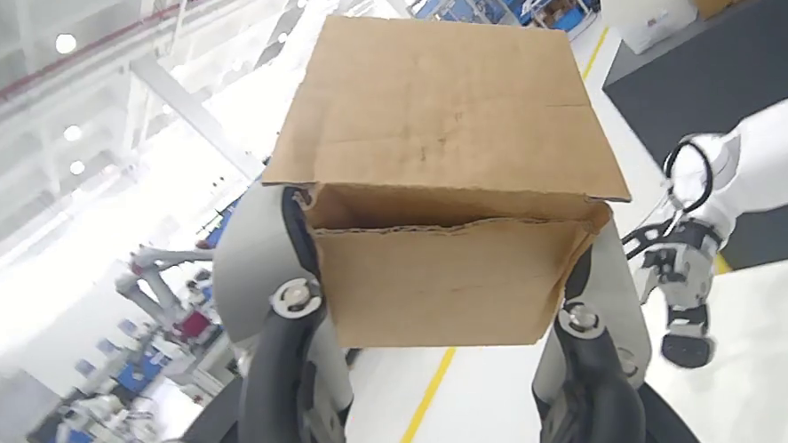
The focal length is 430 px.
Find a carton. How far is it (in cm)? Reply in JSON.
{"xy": [437, 165], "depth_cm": 9.5}
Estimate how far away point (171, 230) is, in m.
7.012
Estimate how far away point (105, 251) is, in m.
6.952
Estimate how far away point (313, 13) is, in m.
7.648
